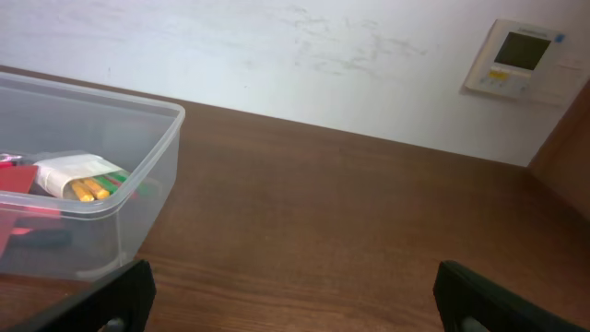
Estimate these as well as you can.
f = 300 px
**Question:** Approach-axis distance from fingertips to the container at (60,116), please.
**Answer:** That'd be 26.4 cm.

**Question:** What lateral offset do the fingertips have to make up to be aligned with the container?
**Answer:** Roughly 27.3 cm to the left.

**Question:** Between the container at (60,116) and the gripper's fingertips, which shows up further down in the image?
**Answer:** The gripper's fingertips are further down in the image.

